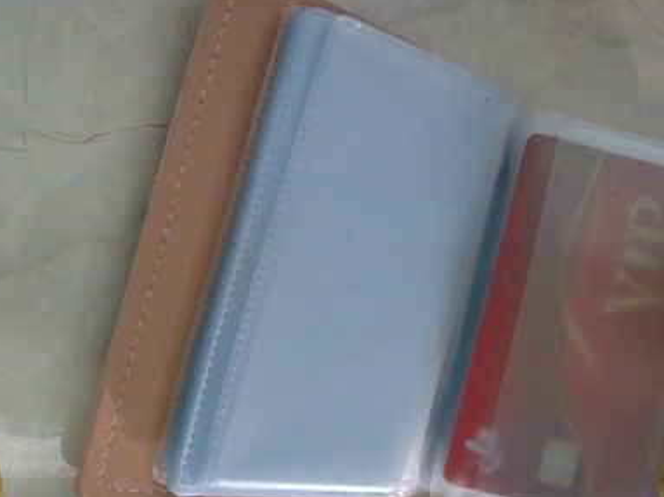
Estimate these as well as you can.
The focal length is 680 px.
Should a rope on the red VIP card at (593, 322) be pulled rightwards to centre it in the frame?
No.
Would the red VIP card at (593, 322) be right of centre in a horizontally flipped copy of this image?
No.
